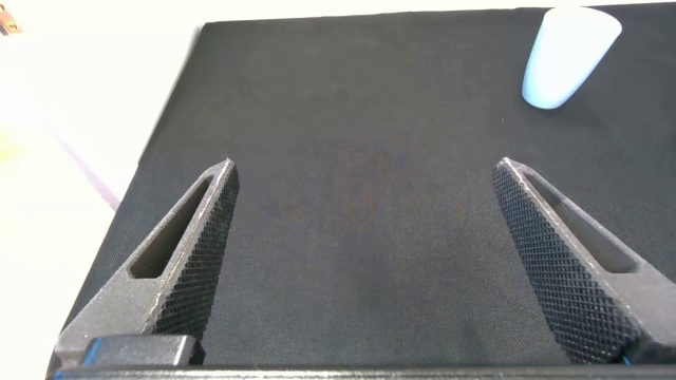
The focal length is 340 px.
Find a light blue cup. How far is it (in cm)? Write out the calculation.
Pixel: (564, 70)
Edges: (536, 36), (590, 73)
Size in pixels = √((590 − 536)² + (73 − 36)²) = 65 px
Actual size ≈ 7.4 cm
Distance = focal length × actual size / size in pixels = 340 × 7.4 / 65 = 38.7 cm
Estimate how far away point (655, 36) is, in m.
0.55
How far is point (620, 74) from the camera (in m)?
0.49
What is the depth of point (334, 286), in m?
0.31
